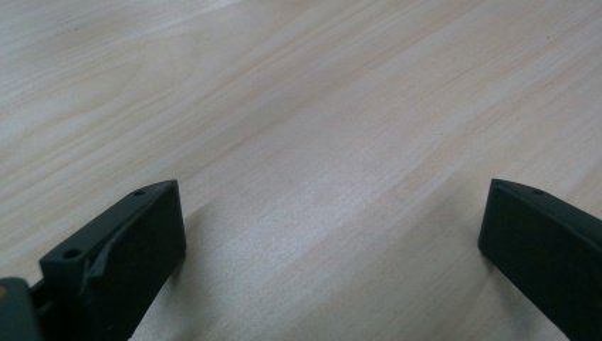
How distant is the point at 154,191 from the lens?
77 mm

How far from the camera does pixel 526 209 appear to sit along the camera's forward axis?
2.81 inches

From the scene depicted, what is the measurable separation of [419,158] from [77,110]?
0.448ft

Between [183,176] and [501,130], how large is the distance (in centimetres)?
12.3

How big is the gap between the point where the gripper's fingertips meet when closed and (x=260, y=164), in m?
0.026

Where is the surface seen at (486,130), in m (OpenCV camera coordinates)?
(0.072, -0.016, 0.120)

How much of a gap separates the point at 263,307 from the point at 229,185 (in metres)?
0.042

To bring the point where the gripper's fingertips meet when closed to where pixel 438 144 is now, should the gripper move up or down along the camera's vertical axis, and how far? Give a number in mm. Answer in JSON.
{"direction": "up", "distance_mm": 18}

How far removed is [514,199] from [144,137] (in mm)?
122

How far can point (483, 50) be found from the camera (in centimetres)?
13.8

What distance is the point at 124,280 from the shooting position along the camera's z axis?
61 mm

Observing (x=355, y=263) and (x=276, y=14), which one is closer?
(x=355, y=263)

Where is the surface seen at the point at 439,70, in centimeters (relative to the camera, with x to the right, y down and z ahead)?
(6.0, -4.4, 13.3)

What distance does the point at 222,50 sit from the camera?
138 millimetres

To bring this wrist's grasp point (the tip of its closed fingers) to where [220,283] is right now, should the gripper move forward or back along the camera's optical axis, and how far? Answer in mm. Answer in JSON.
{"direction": "back", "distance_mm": 18}

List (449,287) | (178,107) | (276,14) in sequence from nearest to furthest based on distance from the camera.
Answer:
(449,287) → (178,107) → (276,14)

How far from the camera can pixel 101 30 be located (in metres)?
0.143

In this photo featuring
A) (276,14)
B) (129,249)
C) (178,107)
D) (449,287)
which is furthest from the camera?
(276,14)

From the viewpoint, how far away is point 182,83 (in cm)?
13.0

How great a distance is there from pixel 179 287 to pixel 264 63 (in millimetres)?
95

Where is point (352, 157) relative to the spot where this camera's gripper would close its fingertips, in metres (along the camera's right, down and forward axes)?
(0.010, -0.013, 0.001)

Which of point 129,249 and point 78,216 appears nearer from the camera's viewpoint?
point 129,249

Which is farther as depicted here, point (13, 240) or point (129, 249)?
point (13, 240)

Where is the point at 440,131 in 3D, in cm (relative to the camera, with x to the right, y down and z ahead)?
(5.4, -1.5, 12.0)

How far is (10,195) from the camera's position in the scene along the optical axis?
0.355ft

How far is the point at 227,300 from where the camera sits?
9.3 cm

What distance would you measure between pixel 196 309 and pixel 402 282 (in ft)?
0.208
